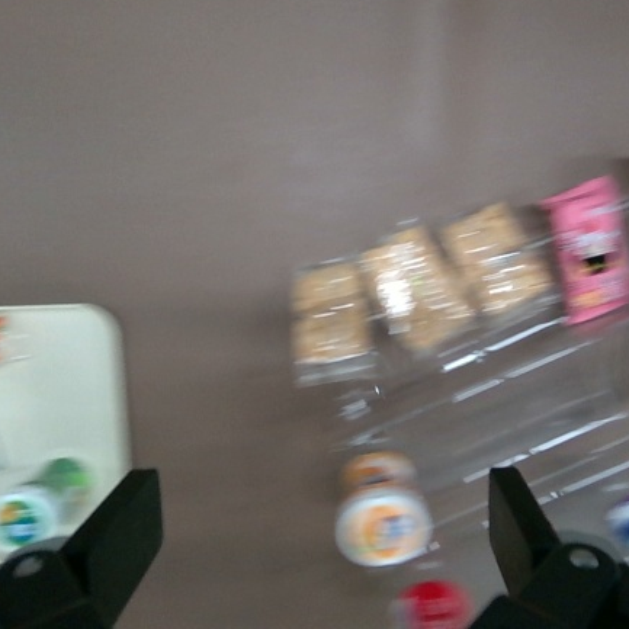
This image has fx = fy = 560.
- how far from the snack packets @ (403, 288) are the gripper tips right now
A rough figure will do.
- Roughly 15 inches.
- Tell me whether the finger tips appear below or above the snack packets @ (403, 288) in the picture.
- Below.
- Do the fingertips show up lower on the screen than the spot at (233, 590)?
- No.
